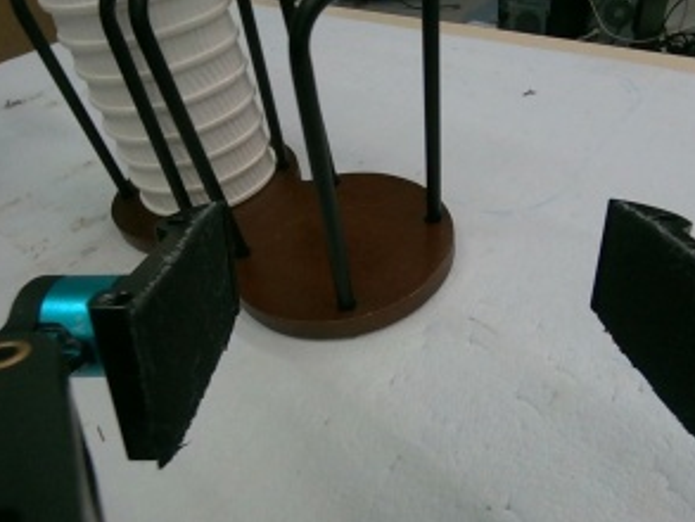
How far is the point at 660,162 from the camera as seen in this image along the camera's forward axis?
0.26 meters

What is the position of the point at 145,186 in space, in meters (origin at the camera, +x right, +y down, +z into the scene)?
(-0.102, -0.038, 0.266)

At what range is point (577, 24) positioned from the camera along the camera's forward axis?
1.52m

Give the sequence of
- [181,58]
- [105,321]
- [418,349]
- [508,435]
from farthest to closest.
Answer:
1. [181,58]
2. [418,349]
3. [508,435]
4. [105,321]

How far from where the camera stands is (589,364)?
7.17 inches

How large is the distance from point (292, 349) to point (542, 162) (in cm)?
17.3

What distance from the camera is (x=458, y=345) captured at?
0.20 metres

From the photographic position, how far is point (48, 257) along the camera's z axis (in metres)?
0.29

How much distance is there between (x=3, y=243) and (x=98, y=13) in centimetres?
16.5

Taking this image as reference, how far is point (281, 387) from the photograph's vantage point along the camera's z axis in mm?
198

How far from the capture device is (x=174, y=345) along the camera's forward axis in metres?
0.08

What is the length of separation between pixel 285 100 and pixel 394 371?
264 mm

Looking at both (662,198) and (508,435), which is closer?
(508,435)

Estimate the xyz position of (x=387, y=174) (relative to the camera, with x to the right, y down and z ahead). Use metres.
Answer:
(0.022, -0.046, 0.274)

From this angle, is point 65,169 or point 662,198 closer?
point 662,198

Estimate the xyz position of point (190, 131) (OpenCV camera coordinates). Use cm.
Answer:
(-5.9, -4.9, 19.8)

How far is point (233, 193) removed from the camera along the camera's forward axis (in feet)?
0.88

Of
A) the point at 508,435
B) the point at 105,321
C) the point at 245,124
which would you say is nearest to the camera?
the point at 105,321

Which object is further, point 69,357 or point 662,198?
point 662,198

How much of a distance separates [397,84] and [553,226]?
19.5cm

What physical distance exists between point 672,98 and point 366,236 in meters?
0.23

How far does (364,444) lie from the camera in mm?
174

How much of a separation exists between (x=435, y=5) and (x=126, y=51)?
0.12 metres
